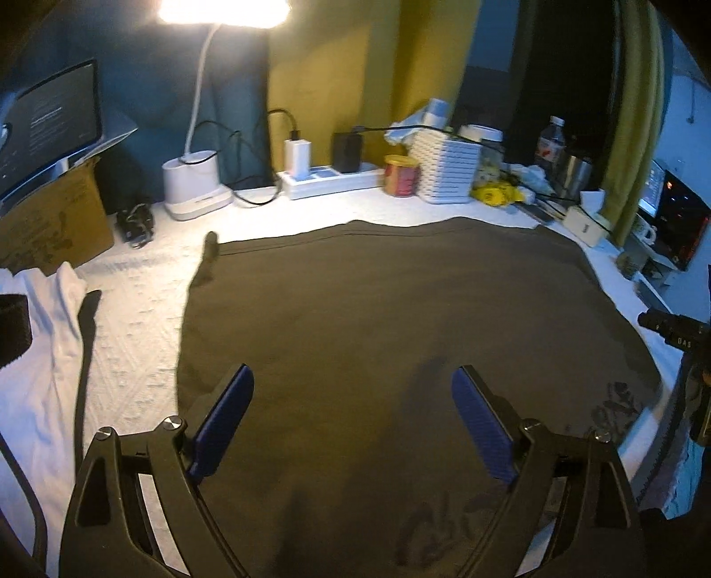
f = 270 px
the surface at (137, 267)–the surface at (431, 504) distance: 355 millimetres
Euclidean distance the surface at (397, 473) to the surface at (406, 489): 12 millimetres
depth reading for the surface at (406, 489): 129 millimetres
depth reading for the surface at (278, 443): 146 millimetres
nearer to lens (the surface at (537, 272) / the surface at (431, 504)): the surface at (431, 504)
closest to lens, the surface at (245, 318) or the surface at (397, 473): the surface at (397, 473)
